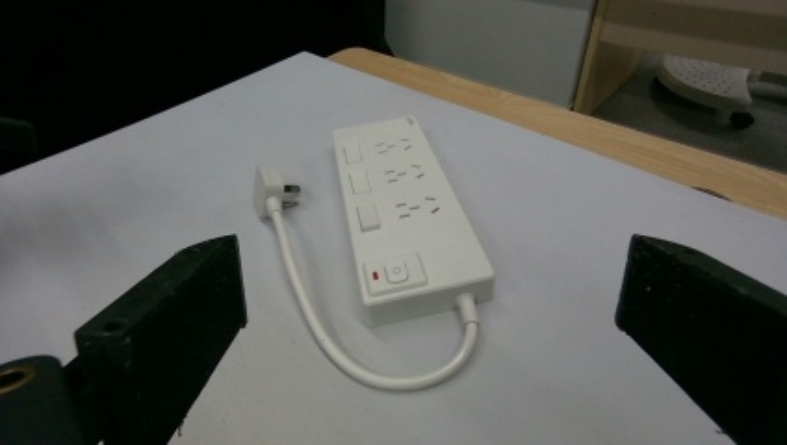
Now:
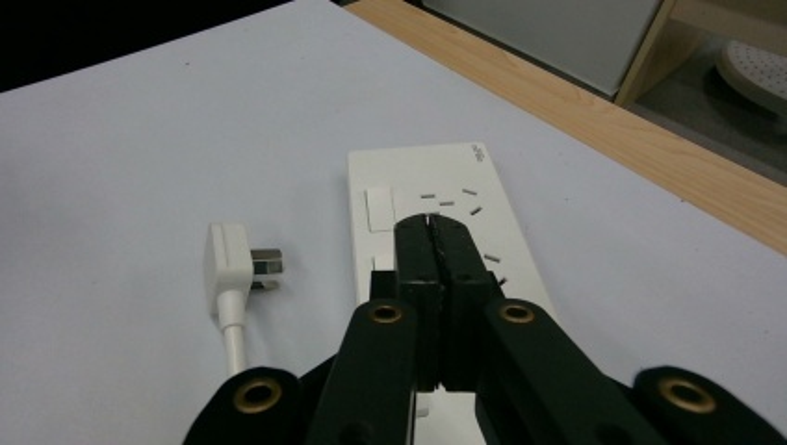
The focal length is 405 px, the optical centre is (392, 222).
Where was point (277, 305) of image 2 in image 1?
[299, 212]
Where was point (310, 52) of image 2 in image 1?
[304, 87]
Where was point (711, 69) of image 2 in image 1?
[654, 80]
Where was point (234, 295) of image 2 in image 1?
[275, 198]
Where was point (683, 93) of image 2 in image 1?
[633, 102]
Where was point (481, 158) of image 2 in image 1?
[412, 123]
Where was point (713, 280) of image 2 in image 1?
[554, 171]
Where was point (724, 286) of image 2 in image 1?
[560, 173]
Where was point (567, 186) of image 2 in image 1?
[471, 137]
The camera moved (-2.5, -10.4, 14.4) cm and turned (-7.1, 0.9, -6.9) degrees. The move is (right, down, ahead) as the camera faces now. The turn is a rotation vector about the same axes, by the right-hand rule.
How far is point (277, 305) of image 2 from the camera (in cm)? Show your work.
Same point in image 1: (299, 212)
Lens distortion: small
Without the rotation = (299, 212) rotated by (7.1, -0.9, 6.9) degrees = (296, 150)
Parallax in y = 150 - 305 = -155 px
Pixels from centre = 150 - 222 = -72 px
Depth = (focal length × move down - pixels from centre × move ahead) / parallax = (405 × (-10.4) - (-72) × 14.4) / (-155) = (-4212 - (-1036.8)) / (-155) = -3175.2 / (-155) = 20.5 cm
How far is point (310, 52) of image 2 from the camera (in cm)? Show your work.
Same point in image 1: (304, 87)
Lens distortion: small
Without the rotation = (304, 87) rotated by (7.1, -0.9, 6.9) degrees = (313, 17)
Parallax in y = 17 - 52 = -35 px
Pixels from centre = 17 - 222 = -205 px
Depth = (focal length × move down - pixels from centre × move ahead) / parallax = (405 × (-10.4) - (-205) × 14.4) / (-35) = (-4212 - (-2952)) / (-35) = -1260 / (-35) = 36.0 cm
